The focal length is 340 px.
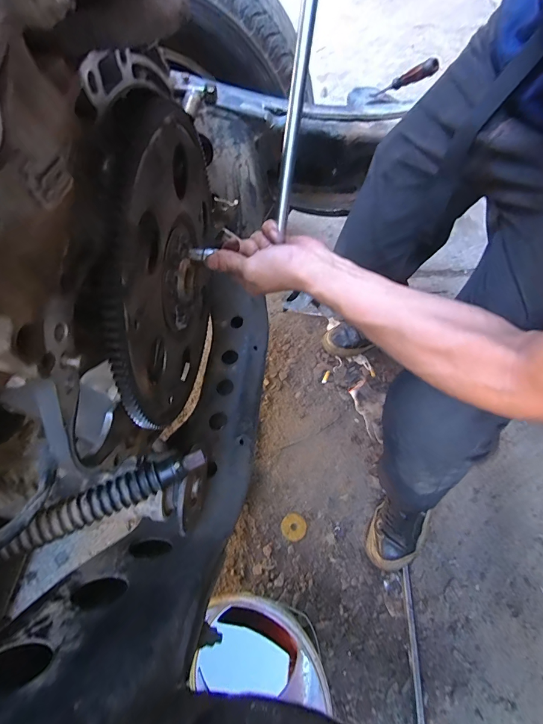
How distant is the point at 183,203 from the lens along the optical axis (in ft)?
1.17

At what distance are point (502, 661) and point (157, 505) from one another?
0.77m

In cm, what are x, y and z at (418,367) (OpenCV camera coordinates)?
(13.6, 0.5, 31.8)

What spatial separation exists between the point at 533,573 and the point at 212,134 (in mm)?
1081

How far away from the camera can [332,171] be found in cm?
73.0

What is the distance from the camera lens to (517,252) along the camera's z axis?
36.2 cm

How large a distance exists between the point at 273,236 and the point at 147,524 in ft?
1.39

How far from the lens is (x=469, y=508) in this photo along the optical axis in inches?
31.75

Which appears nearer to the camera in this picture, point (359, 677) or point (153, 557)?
point (153, 557)

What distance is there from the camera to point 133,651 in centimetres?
28.2

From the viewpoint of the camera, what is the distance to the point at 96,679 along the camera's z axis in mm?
254

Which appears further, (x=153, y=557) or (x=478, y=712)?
(x=478, y=712)

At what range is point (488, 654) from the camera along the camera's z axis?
0.68 meters

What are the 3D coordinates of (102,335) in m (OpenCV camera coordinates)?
(-0.120, -0.019, 0.245)

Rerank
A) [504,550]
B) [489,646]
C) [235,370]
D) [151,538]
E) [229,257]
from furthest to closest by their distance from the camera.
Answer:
[504,550], [489,646], [235,370], [151,538], [229,257]

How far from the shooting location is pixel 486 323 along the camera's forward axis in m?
0.30

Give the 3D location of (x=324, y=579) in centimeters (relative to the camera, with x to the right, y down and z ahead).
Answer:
(11.6, 48.1, 76.0)

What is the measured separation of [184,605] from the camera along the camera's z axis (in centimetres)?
34.8

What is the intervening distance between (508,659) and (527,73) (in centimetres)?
96.3

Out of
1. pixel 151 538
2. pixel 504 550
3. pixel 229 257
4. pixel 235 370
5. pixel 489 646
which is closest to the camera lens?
pixel 229 257

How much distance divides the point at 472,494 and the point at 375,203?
2.321 feet

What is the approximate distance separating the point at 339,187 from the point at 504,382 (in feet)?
2.12

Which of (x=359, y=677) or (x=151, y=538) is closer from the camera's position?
(x=151, y=538)
